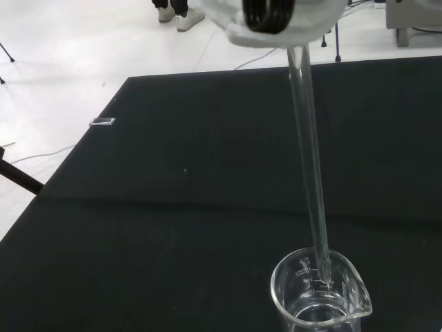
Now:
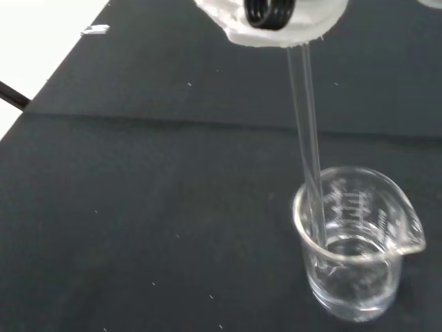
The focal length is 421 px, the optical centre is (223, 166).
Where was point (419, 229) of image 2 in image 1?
[367, 298]
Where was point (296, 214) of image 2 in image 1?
[272, 288]
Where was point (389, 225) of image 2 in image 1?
[350, 294]
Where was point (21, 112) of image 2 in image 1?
[34, 195]
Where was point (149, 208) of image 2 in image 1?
[150, 282]
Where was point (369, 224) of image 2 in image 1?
[334, 293]
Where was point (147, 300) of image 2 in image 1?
out of view
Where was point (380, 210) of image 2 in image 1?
[342, 282]
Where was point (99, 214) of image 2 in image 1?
[105, 288]
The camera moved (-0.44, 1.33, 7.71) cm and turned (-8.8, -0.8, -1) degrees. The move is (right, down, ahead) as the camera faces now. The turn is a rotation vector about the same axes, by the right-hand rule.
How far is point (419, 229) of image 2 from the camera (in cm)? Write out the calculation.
Match in image 1: (367, 298)
Lens distortion: small
Without the rotation = (367, 298) rotated by (8.8, 0.8, 1) degrees = (367, 233)
Parallax in x = 367 - 419 = -52 px
Pixels from centre = 367 - 223 = 144 px
Depth = (focal length * move right - pixels from centre * move ahead) / parallax = (421 * (-0.44) - 144 * 7.71) / (-52) = (-185.24 - 1110.24) / (-52) = -1295.48 / (-52) = 24.9 cm
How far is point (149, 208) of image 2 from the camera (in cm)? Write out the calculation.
Match in image 1: (150, 282)
Lens distortion: small
Without the rotation = (150, 282) rotated by (8.8, 0.8, 1) degrees = (157, 213)
Parallax in x = 157 - 149 = 8 px, too small to triangulate
Depth ≈ 41.8 cm
